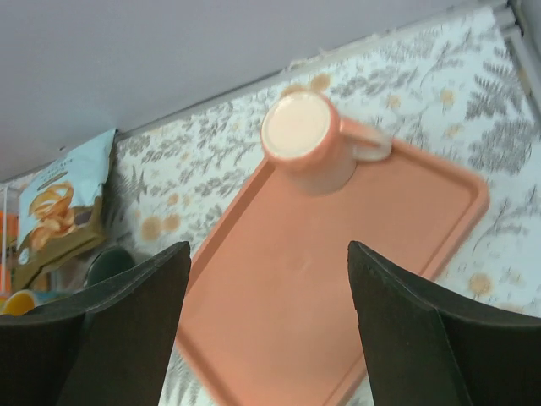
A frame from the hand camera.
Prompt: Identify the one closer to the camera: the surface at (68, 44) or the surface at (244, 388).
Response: the surface at (244, 388)

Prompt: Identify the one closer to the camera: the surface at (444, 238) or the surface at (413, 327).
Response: the surface at (413, 327)

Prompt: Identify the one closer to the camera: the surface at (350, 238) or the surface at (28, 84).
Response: the surface at (350, 238)

